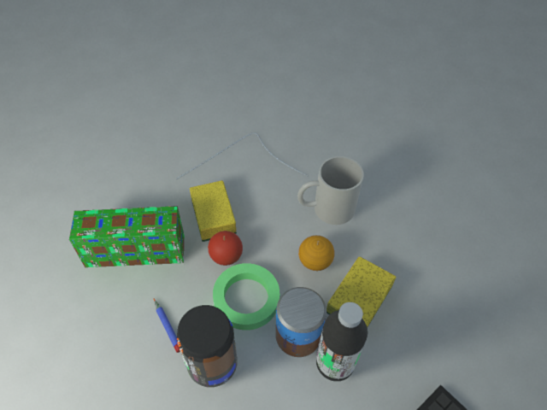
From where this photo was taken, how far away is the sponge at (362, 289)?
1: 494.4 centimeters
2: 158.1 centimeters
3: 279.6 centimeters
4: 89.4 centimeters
4
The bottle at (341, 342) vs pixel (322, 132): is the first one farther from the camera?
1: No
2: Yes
1
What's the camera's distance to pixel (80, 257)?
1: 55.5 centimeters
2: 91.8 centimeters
2
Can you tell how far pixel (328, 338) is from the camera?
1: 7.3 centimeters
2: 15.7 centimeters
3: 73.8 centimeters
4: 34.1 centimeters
3
